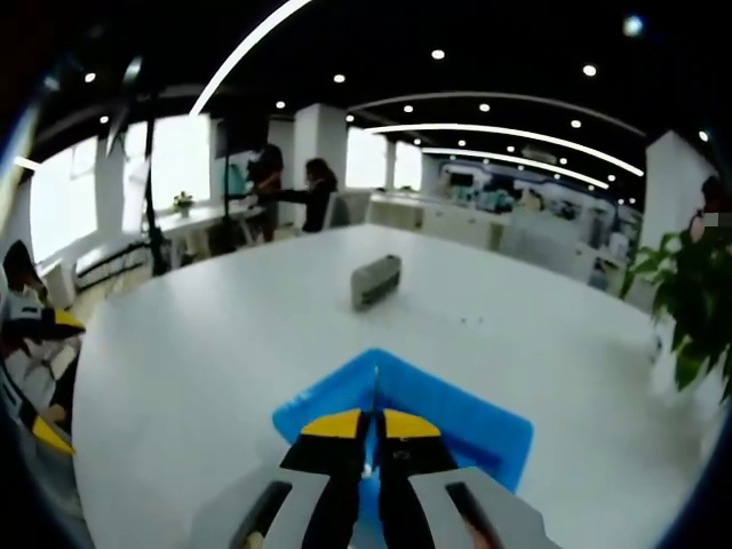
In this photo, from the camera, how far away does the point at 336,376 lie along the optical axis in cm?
19.7

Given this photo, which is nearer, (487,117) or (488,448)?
(488,448)

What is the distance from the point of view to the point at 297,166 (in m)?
3.816

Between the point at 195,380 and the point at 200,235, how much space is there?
112.65 inches

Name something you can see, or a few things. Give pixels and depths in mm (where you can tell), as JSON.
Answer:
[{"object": "tweezers", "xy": [374, 395]}, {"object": "small grey box", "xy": [376, 280], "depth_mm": 400}, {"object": "container", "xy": [469, 427], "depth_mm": 173}]

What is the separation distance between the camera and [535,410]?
206mm

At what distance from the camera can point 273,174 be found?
86.17 inches

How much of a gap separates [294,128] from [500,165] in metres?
4.477

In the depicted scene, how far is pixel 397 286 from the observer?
46.3cm

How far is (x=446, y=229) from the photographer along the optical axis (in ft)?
8.246

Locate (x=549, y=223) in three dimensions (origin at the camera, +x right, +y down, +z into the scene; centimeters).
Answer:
(110.7, -42.5, 114.6)

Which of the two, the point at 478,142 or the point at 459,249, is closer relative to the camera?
the point at 459,249

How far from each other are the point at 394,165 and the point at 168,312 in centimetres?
591.4

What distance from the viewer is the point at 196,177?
9.995 feet

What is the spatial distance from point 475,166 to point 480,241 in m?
3.525

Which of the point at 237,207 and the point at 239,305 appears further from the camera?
the point at 237,207

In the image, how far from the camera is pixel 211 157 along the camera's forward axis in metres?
3.087

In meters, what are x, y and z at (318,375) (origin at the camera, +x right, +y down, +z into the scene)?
(-0.058, 0.095, 0.261)
